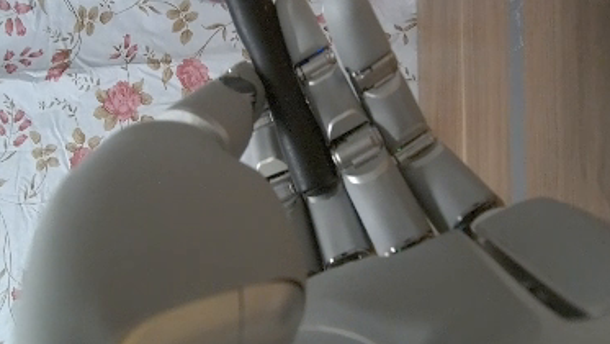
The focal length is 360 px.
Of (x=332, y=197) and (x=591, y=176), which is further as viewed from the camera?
(x=591, y=176)

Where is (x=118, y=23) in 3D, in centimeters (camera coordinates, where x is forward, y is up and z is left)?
(57.1, 21.7, 29.8)

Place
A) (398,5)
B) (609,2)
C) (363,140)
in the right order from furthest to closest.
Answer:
1. (398,5)
2. (609,2)
3. (363,140)

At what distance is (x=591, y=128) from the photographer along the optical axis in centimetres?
19.0

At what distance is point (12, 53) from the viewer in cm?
58.0

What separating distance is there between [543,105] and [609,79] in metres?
0.05

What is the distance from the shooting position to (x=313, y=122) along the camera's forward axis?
0.12 meters

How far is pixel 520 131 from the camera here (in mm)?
255

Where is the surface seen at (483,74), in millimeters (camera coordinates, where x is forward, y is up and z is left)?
(313, 76, -151)

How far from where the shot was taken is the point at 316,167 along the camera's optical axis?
116 millimetres

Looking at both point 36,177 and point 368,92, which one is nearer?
point 368,92

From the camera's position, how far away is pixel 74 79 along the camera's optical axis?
0.56 metres

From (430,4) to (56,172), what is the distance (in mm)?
585

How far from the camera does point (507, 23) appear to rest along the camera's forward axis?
0.882 ft

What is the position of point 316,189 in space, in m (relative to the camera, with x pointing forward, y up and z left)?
(0.116, -0.005, -0.004)

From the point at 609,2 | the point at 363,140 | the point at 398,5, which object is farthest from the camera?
the point at 398,5

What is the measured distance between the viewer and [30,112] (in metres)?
0.56

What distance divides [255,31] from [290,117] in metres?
0.03

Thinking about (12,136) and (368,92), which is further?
(12,136)

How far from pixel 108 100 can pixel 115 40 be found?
0.09 metres

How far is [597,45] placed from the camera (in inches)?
7.23

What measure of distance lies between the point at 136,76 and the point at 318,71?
0.52m

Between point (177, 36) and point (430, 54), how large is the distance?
373 mm
